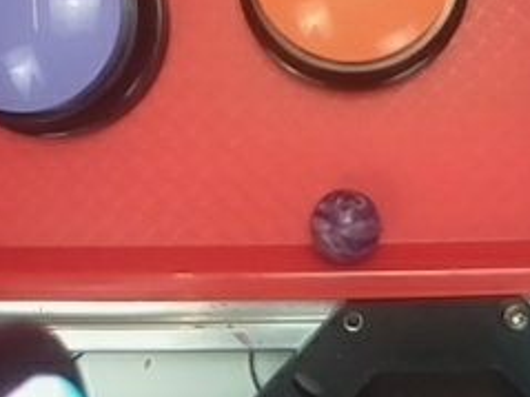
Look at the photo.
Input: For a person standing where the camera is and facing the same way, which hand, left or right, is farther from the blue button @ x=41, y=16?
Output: right
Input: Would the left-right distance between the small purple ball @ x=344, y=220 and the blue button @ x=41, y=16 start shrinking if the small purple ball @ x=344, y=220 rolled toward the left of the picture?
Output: yes
